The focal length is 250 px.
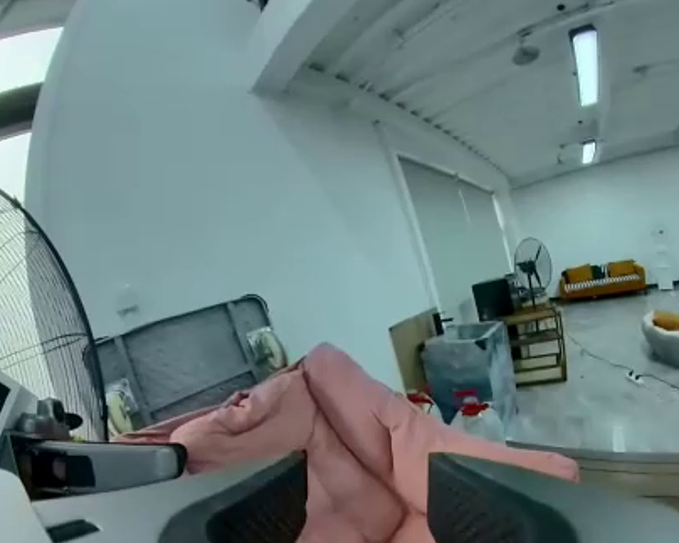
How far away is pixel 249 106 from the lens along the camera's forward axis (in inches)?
57.26

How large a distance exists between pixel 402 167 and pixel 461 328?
5.904 feet

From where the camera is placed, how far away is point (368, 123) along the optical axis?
2197 millimetres

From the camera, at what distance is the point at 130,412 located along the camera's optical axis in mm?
572

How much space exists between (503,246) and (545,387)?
3.550m

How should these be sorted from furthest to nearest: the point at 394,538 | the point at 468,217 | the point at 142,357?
the point at 468,217
the point at 142,357
the point at 394,538

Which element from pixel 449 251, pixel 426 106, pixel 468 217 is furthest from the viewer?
pixel 468 217

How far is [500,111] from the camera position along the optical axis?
8.477 ft

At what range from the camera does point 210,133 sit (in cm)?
126.1

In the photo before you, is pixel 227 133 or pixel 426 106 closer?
pixel 227 133

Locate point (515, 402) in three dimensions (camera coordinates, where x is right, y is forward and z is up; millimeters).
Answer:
(1478, 1641, -1041)

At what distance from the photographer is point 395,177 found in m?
2.217

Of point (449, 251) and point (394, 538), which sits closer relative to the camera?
point (394, 538)

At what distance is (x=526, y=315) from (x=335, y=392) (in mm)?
2299

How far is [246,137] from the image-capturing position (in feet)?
4.570

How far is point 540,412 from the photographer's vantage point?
1.484 metres

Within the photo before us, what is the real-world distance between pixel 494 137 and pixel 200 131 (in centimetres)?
370.6

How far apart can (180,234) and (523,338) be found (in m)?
2.986

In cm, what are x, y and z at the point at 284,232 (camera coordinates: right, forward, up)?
(-29.6, 139.4, 21.4)

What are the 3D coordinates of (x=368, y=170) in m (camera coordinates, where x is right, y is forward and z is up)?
(0.225, 2.014, 0.810)

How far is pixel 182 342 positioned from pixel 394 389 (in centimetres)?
135.3

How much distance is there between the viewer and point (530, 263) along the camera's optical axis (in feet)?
10.340

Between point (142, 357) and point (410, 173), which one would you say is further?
point (410, 173)
